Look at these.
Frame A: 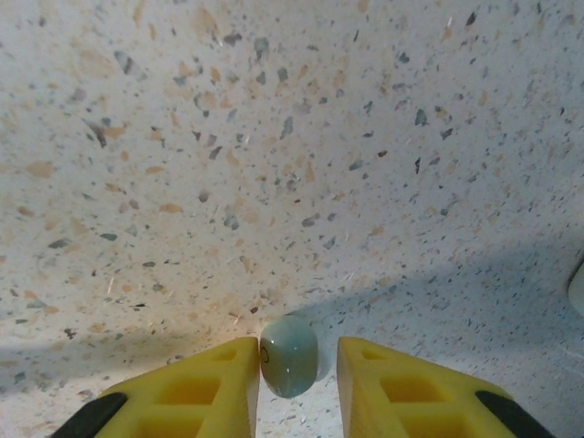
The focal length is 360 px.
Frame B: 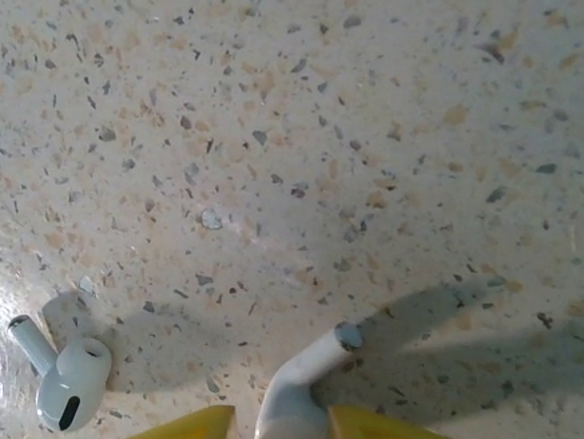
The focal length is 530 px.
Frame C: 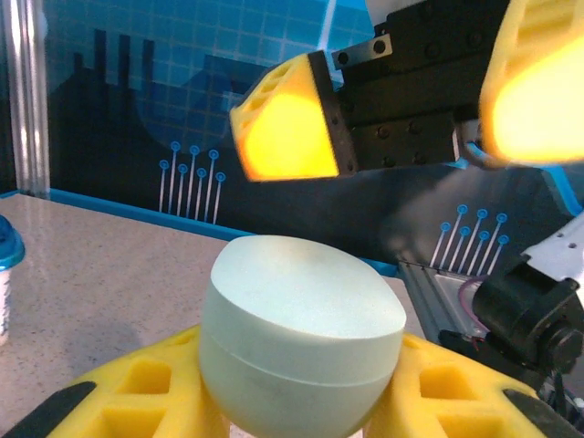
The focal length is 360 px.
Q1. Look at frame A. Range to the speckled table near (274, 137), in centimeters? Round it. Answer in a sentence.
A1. It's about 7 cm away.

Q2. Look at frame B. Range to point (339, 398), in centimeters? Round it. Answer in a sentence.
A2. It's about 10 cm away.

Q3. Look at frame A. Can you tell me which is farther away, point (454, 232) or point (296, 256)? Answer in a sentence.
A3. It would be point (454, 232).

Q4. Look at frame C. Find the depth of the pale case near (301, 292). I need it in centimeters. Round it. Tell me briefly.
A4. 6 cm.

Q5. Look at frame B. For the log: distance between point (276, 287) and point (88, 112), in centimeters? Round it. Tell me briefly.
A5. About 6 cm apart.

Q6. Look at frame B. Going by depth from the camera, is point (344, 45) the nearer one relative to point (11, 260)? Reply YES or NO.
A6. YES

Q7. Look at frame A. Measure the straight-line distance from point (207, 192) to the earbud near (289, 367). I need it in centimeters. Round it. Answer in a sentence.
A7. They're about 5 cm apart.

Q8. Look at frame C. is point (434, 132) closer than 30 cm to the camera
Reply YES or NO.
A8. YES

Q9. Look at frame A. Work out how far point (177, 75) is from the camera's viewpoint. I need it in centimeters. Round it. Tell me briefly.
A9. Maybe 6 cm.

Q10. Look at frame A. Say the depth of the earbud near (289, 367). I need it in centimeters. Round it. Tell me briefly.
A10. Somewhere near 9 cm.

